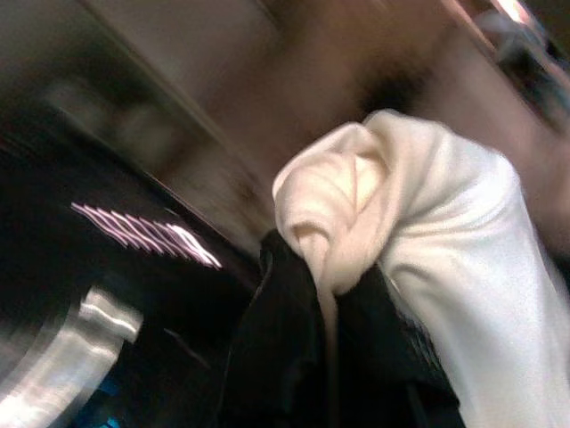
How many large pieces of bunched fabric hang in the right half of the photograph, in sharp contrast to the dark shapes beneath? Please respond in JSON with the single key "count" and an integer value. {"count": 1}
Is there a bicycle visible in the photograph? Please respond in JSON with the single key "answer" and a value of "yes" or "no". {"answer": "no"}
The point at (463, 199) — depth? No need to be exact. 92 mm
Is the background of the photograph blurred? Yes, it is blurred.
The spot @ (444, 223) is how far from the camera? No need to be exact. 90 mm
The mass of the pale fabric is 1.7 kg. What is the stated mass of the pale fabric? 1.7 kg
